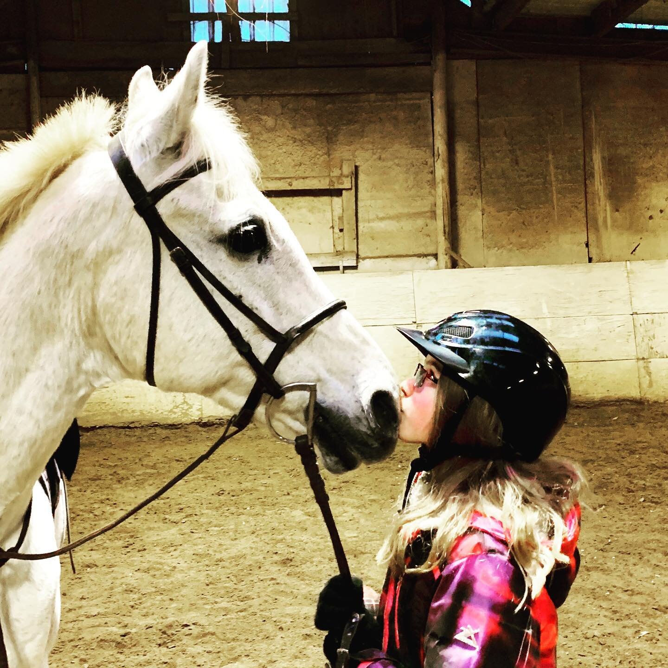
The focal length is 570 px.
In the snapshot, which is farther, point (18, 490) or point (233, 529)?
point (233, 529)

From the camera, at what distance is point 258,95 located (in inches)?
257

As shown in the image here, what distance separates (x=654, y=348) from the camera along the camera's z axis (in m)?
5.15

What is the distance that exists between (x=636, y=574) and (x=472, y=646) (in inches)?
104

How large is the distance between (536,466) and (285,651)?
188cm

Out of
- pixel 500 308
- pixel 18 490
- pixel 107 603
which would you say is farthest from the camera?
pixel 500 308

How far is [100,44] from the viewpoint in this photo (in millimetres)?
6363

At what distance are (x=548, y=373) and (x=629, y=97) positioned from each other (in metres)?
7.15

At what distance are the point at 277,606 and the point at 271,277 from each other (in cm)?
218

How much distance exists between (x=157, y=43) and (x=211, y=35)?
2.04 ft

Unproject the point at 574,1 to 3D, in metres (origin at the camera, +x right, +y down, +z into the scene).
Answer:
(2.78, -3.85, 6.62)

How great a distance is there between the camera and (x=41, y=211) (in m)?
1.11

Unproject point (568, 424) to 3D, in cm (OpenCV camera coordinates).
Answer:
(197, 76, 480)

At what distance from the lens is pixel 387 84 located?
21.6 feet

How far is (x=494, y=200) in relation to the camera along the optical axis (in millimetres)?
6723

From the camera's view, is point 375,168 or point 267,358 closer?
point 267,358

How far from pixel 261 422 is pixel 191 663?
69.5 inches

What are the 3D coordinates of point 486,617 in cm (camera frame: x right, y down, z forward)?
(22, 41, 82)

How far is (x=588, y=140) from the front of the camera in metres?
6.79

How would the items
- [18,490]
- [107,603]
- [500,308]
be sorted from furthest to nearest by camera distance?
[500,308] > [107,603] > [18,490]

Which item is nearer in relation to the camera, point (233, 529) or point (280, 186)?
point (233, 529)

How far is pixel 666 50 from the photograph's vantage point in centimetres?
692

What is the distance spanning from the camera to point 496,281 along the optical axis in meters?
5.25
